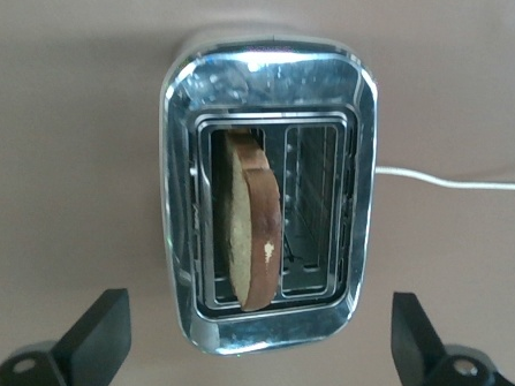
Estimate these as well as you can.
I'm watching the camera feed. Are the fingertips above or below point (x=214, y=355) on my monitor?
Above.
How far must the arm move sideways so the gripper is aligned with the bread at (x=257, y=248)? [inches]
Left: 0.4 in.
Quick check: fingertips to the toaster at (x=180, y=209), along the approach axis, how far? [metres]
About 0.145 m.
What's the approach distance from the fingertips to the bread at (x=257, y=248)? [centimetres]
About 10.3 cm.
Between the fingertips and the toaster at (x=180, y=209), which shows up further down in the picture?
The fingertips.
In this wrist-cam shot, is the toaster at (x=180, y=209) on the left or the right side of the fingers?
Left.
